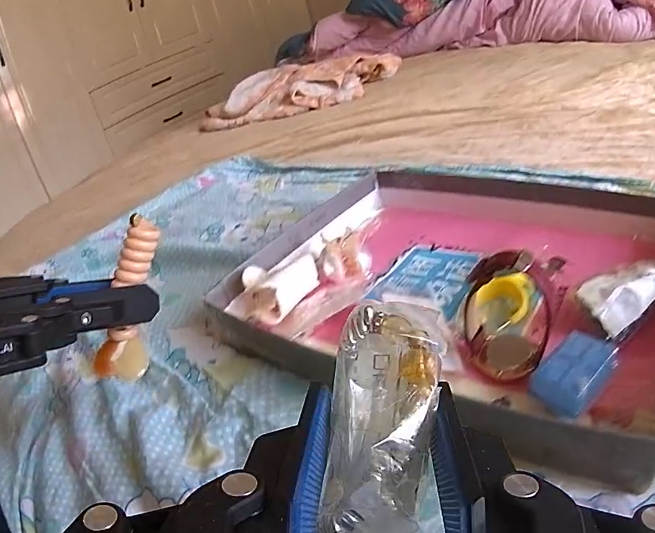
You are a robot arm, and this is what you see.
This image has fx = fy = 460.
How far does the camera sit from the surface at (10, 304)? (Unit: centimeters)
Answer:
20.1
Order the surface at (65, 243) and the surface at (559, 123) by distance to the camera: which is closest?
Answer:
surface at (559, 123)
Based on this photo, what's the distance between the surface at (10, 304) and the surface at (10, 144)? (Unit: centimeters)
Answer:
209.0
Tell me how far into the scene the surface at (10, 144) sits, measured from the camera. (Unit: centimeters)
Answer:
171.6
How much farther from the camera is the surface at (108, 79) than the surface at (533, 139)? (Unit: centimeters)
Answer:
145.3
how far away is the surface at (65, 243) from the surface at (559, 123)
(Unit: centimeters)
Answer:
80.8
